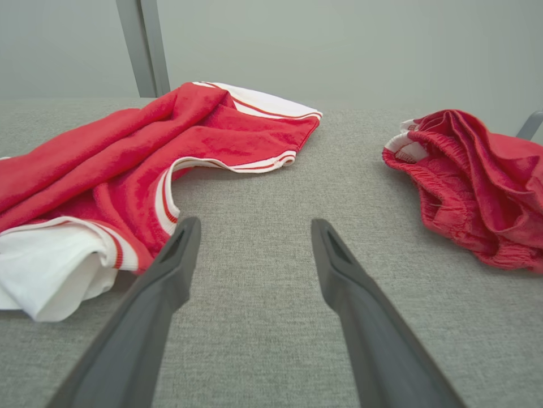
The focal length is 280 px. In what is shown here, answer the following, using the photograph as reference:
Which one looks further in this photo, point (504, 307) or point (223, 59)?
point (223, 59)

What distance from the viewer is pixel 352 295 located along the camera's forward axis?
7.8cm

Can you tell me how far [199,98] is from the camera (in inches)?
10.34

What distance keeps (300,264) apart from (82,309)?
12.4cm

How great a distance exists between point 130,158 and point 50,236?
80 mm

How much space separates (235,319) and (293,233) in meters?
0.068

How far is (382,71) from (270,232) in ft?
2.016

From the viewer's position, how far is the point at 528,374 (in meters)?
0.140

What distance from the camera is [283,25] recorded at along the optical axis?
566mm

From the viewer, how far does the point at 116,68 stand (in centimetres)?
58.0

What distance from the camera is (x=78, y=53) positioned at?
21.64 inches

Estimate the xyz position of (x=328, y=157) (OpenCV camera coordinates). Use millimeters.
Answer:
(51, -43, 260)

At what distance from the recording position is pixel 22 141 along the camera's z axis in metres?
0.242

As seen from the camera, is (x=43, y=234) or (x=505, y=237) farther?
(x=505, y=237)

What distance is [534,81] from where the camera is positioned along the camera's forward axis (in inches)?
27.91

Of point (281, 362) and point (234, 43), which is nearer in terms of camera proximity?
point (281, 362)

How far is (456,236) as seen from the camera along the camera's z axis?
0.183 metres

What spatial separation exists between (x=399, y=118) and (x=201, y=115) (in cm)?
22.4

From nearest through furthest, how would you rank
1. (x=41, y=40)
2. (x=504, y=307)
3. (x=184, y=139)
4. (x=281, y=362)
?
(x=281, y=362)
(x=504, y=307)
(x=184, y=139)
(x=41, y=40)

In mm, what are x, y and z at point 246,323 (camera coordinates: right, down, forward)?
(-13, 62, 144)

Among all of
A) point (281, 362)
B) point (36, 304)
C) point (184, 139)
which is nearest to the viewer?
point (36, 304)

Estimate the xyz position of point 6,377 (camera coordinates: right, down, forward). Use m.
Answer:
(-0.122, 0.081, 0.113)

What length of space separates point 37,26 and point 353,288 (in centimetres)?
76.3
